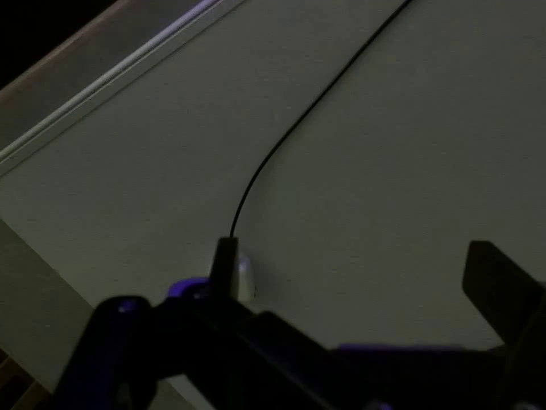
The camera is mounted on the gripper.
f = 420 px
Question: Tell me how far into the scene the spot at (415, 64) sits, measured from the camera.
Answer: 36.4 cm

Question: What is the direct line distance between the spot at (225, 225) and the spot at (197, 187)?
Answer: 5.1 cm

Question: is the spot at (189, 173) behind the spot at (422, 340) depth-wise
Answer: nope

